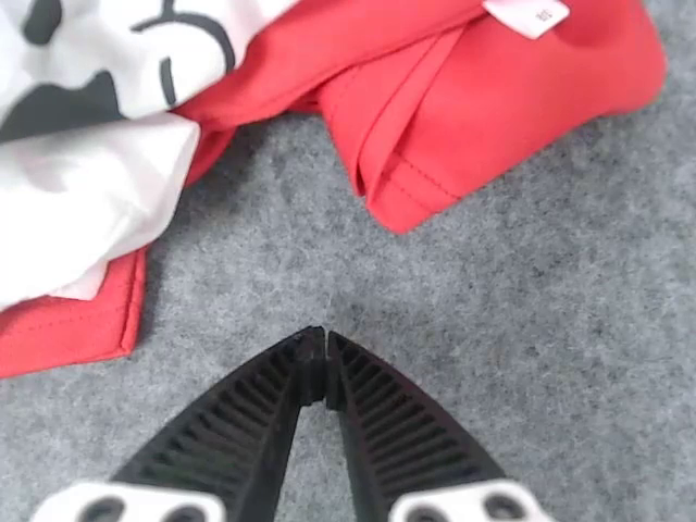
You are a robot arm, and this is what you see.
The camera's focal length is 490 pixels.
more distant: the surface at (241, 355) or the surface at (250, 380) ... the surface at (241, 355)
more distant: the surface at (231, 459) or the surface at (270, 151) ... the surface at (270, 151)
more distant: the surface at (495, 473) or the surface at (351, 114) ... the surface at (351, 114)
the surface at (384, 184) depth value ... 5 in
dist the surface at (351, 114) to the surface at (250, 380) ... 3 in
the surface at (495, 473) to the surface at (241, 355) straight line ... 3 in
